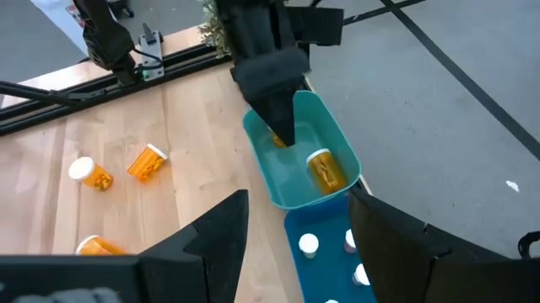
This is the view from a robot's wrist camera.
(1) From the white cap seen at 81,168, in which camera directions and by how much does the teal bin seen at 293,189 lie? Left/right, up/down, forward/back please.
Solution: 37.9 centimetres right, 3.6 centimetres down, 0.6 centimetres back
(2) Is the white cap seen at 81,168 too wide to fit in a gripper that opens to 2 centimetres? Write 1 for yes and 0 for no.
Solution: 1
